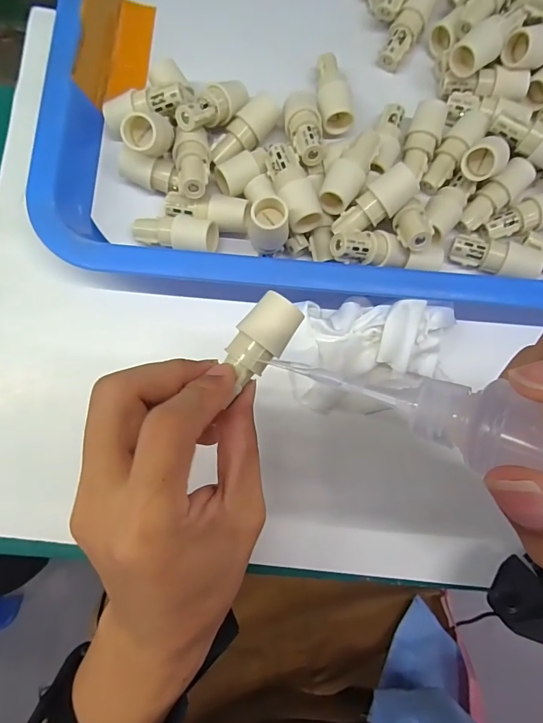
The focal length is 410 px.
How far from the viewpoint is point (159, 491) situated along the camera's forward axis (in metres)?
0.135

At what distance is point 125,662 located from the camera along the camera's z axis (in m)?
0.173

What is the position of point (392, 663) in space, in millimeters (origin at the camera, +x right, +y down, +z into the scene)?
(112, 279, 379)

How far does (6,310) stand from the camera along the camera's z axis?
0.874ft

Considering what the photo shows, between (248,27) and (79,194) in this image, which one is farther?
(248,27)

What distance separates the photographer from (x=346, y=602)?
0.413 metres

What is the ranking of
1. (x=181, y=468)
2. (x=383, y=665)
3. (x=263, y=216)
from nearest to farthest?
1. (x=181, y=468)
2. (x=263, y=216)
3. (x=383, y=665)

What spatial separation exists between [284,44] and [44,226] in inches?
12.75

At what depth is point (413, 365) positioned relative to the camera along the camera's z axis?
255 mm

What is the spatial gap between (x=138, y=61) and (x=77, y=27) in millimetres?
43

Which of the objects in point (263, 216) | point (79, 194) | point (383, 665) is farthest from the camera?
point (383, 665)

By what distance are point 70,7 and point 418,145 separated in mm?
235

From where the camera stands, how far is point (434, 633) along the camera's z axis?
41.2cm

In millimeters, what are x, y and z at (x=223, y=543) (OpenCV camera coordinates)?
(-18, 70, 158)

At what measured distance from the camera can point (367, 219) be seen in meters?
0.244

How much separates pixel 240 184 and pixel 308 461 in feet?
0.593

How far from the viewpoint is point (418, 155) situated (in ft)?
0.882

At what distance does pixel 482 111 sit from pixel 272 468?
0.268 m

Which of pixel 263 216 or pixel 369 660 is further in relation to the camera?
pixel 369 660

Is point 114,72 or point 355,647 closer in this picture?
point 114,72

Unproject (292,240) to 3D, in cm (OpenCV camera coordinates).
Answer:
(1.3, -7.6, 25.8)

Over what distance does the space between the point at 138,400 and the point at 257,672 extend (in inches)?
14.47

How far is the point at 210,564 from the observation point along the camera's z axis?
0.153m
